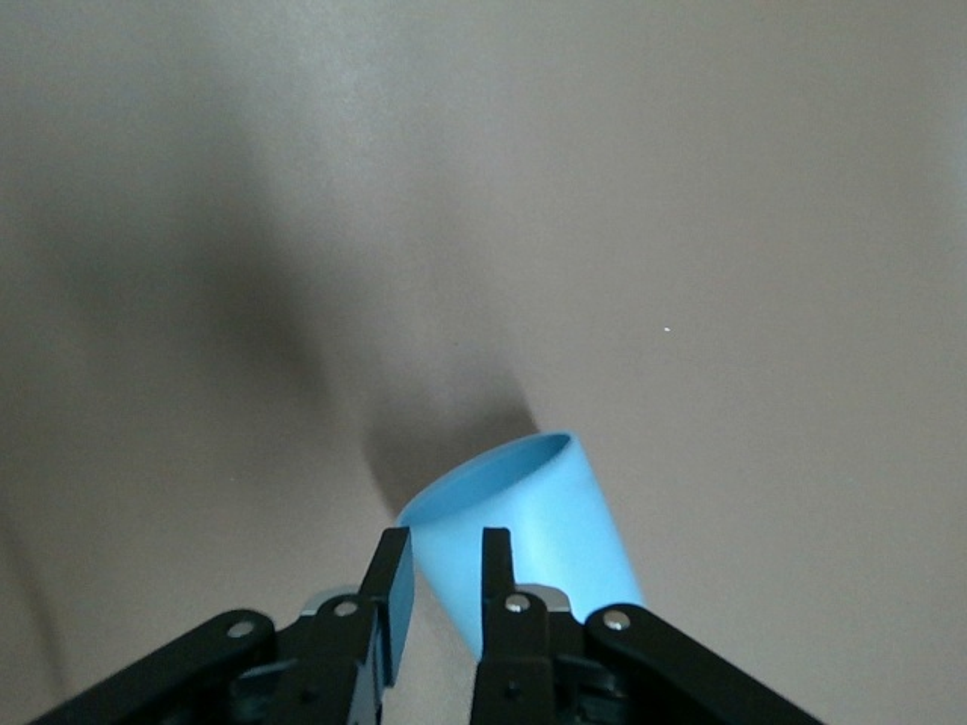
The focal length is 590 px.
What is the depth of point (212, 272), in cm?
24.2
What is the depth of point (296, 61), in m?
0.254
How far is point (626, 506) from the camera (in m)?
0.265
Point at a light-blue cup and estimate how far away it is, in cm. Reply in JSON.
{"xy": [532, 487], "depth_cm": 17.9}
